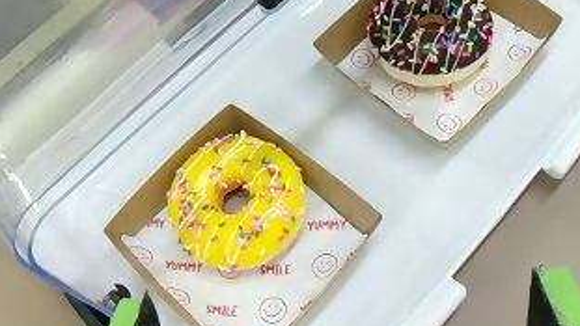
Prompt: hey, in this photo is the sprinkled chocolate donut near (428, 21) on the left or right side of the yellow-iced sprinkled donut near (248, 239)?
Response: Right

Prompt: Tell me whether the yellow-iced sprinkled donut near (248, 239) needs to go down or up in the image to reach the sprinkled chocolate donut near (428, 21).
Response: Up

Prompt: Is the width of the yellow-iced sprinkled donut near (248, 239) under 20 centimeters? True or false?
Response: True

